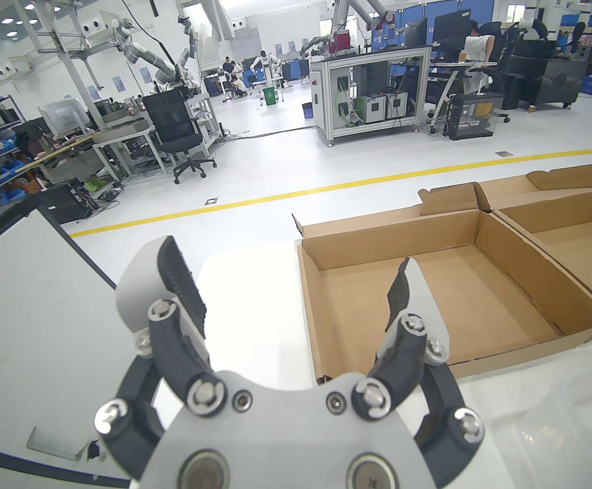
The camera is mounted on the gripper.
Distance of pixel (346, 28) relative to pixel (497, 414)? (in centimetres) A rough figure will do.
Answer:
~350 cm
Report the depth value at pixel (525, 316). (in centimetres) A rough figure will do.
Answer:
~27 cm
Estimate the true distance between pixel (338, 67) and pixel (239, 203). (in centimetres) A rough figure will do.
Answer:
~189 cm
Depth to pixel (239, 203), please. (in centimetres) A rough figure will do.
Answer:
~217 cm
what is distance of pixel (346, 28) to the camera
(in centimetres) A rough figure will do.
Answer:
~240 cm
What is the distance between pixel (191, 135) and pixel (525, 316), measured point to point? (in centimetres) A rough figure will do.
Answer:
~328 cm
